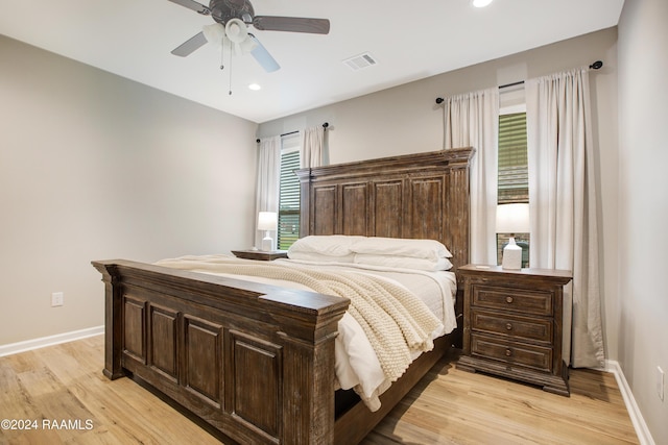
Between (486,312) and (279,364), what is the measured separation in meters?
1.83

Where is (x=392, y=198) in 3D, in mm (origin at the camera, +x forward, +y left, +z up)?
(3525, -637, 259)

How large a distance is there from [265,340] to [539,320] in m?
1.98

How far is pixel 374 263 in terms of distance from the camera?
3.11 meters

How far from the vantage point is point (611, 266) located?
257cm

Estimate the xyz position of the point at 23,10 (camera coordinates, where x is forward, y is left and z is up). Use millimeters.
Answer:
(2539, 2417, 1649)

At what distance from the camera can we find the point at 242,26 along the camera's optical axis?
2.06m

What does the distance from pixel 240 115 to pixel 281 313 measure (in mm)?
4219

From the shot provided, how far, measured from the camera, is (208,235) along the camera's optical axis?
450 centimetres

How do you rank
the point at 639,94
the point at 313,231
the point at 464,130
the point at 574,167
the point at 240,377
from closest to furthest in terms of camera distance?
the point at 240,377 → the point at 639,94 → the point at 574,167 → the point at 464,130 → the point at 313,231

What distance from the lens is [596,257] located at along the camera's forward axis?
101 inches

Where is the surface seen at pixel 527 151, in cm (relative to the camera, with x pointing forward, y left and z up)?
(295, -175, 64)

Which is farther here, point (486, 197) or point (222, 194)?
point (222, 194)

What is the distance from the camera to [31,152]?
3.06m

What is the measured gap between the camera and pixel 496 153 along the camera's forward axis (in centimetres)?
307

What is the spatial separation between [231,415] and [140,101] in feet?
12.0

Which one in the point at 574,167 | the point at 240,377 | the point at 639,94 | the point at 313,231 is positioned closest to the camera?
the point at 240,377

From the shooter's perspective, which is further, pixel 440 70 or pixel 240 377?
pixel 440 70

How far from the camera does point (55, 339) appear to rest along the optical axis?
10.4 ft

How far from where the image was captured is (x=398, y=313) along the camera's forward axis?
5.47 feet

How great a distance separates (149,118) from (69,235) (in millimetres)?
1563

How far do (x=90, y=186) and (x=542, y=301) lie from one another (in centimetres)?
427
